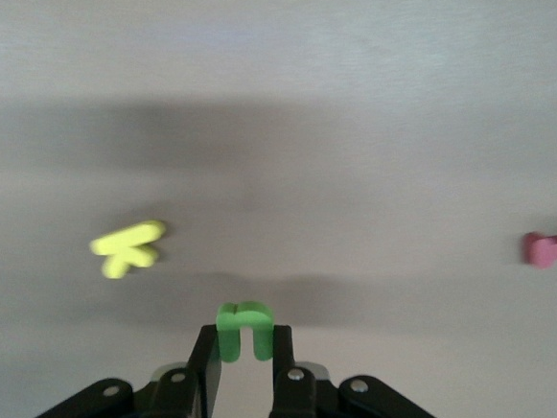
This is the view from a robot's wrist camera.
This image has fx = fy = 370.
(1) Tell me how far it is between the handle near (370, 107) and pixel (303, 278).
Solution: I can't find the handle in this picture.
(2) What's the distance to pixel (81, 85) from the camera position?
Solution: Estimated at 0.164 m.
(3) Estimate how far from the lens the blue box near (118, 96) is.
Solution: I don't see a blue box.
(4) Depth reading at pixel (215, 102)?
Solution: Roughly 0.165 m from the viewpoint.
